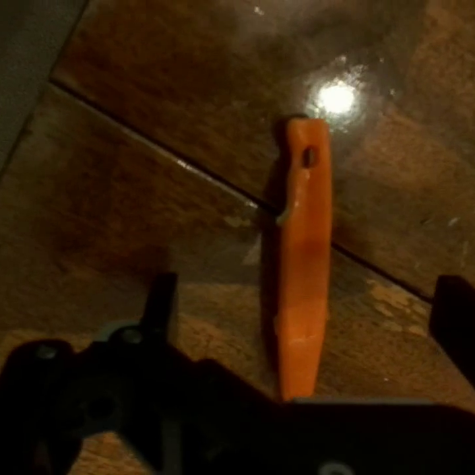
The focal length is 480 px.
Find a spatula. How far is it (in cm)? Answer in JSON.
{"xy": [306, 266], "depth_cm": 15.9}
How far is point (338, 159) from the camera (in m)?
0.164
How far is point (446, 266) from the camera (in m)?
0.190
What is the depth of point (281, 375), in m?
0.176
